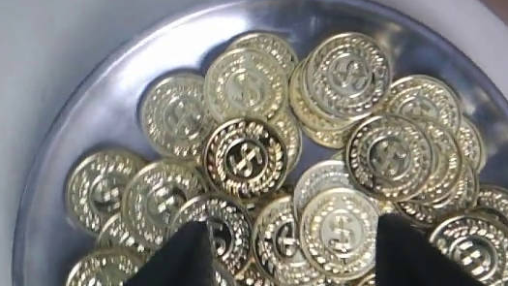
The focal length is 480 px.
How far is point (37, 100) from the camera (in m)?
0.200
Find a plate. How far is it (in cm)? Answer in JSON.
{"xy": [98, 118], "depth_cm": 19.3}
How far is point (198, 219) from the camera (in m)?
0.189
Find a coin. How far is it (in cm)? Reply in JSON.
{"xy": [98, 179], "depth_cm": 19.2}
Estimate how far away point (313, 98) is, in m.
0.195
